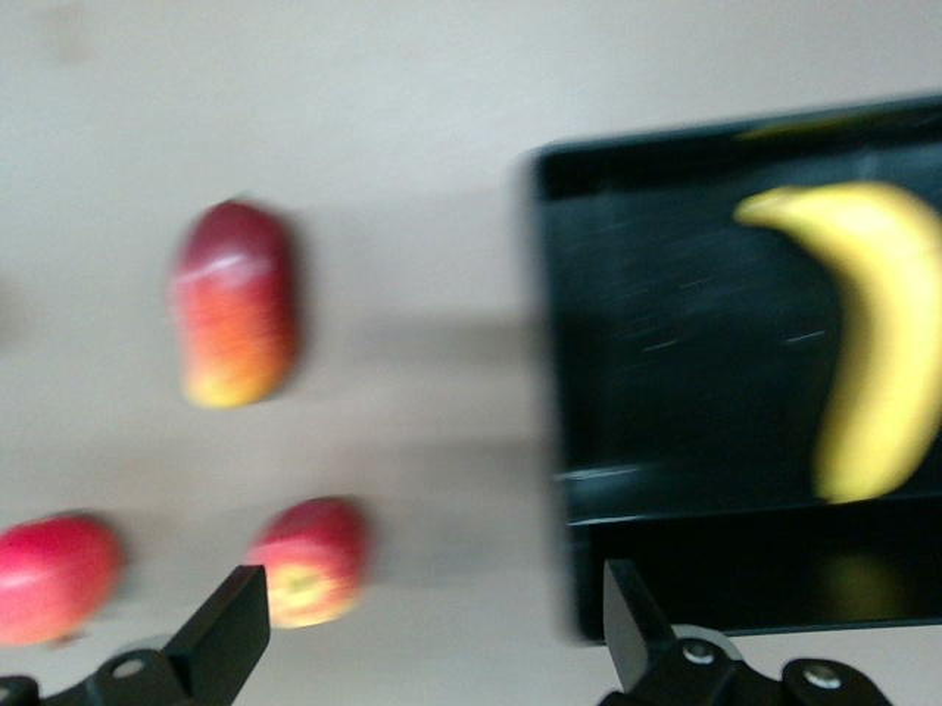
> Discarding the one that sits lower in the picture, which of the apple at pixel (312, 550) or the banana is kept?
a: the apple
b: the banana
b: the banana
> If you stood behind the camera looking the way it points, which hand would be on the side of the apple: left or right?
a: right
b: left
b: left
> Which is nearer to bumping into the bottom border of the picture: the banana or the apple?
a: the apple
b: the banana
a: the apple
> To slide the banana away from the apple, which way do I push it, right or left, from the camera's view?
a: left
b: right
b: right
